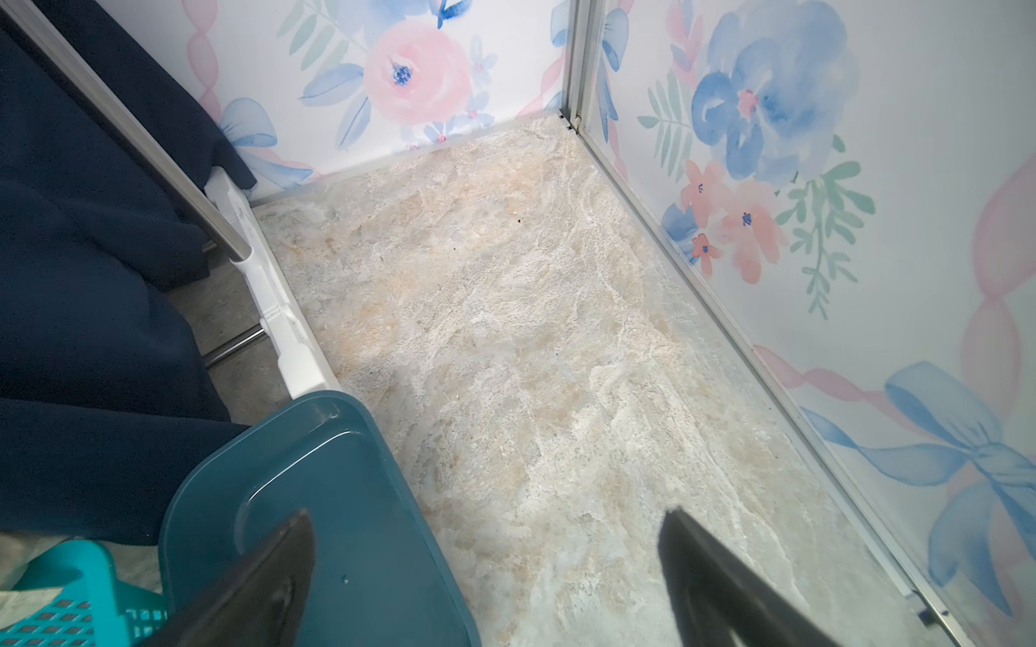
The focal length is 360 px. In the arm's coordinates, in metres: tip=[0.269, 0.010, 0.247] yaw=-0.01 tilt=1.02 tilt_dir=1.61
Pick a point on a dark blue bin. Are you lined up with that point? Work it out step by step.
Dark blue bin: pixel (311, 459)
Going straight down, the gripper lands at: (520, 554)
Gap right in the image ≈ -0.190 m
Gap up in the image ≈ 0.069 m
Image right, in the arm's axes = (cos(yaw), sin(yaw)) = (cos(-0.01), sin(-0.01)) = (1.000, -0.010)
Image up, in the arm's axes = (-sin(yaw), cos(yaw)) = (0.010, 1.000)
Move = gap right × image right + gap up × image up = -0.190 × (1.000, -0.010) + 0.069 × (0.010, 1.000) = (-0.189, 0.071) m
New position = tip + move = (0.269, 0.010) + (-0.189, 0.071) = (0.080, 0.081) m
Distance to move = √((-0.189)² + 0.071²) = 0.202 m
Lined up (within 0.02 m)? 0.202 ≥ 0.02, so no
